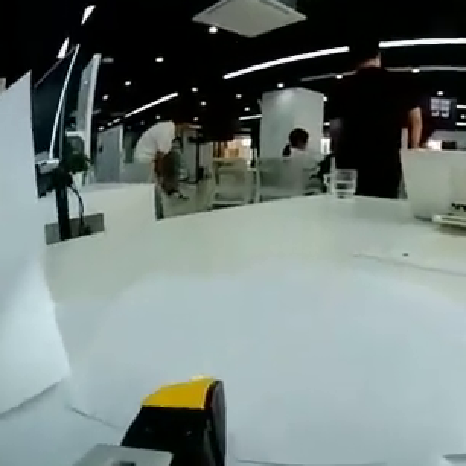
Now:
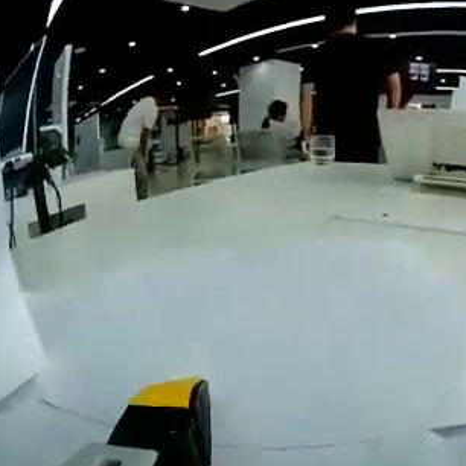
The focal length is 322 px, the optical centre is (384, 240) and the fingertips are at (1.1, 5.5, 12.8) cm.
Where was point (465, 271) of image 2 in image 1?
out of view
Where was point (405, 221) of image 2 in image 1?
[424, 262]
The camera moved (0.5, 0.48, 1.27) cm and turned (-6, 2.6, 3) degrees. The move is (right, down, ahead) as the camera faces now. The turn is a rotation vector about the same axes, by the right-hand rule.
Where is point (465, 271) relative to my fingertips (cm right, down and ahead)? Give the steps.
Match in image 1: out of view, so can't triangulate
Estimated depth ≈ 23.6 cm
Right of the camera ≈ 6.1 cm
Down from the camera ≈ 2.3 cm
From the fingertips = (right, down, depth) − fingertips = (6.1, 2.3, 23.6) − (1.1, 5.5, 12.8) = (5.0, -3.2, 10.8) cm
Would the fingertips close on that exact spot? no
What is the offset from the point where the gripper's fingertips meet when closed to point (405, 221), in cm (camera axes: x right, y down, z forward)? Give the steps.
Match in image 1: (424, 262)
Lens distortion: small
With the camera's turn undone = (424, 262) rotated by (6, -2.6, -3) degrees = (409, 226)
Parallax in y = 226 − 221 = 5 px, too small to triangulate
Estimated depth ≈ 35.6 cm
Right of the camera = (x − centre x) × depth ÷ focal length = (405 − 384) × 35.6 ÷ 322 = 2.3 cm
Down from the camera = (y − centre y) × depth ÷ focal length = (221 − 240) × 35.6 ÷ 322 = -2.1 cm
From the fingertips = (right, down, depth) − fingertips = (2.3, -2.1, 35.6) − (1.1, 5.5, 12.8) = (1.2, -7.6, 22.8) cm
Would the fingertips close on that exact spot? no
